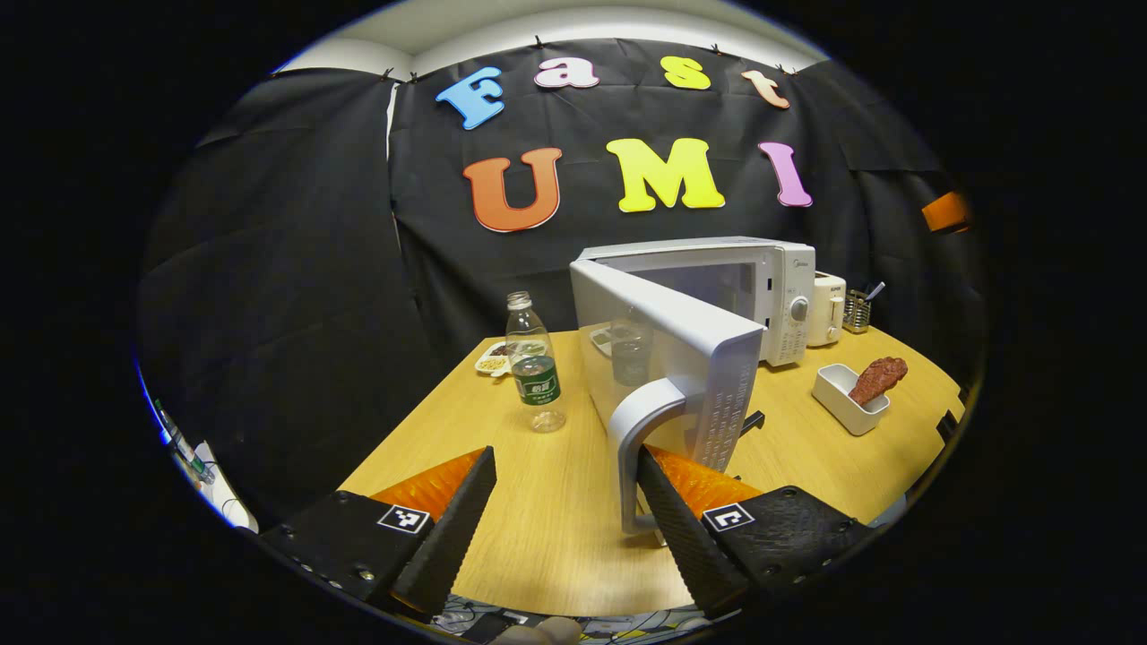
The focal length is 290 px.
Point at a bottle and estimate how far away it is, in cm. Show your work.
Location: (527, 337)
Opposite edges: (511, 366), (554, 357)
Apparent size = sqrt((554 - 511)^2 + (366 - 357)^2) = 44 px
Actual size ≈ 5.7 cm
Depth = focal length * actual size / apparent size = 290 * 5.7 / 44 = 37.6 cm
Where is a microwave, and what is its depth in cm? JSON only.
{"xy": [746, 274], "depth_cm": 41.5}
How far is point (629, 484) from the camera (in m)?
0.13
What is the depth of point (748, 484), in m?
0.22
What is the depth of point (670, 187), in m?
0.75
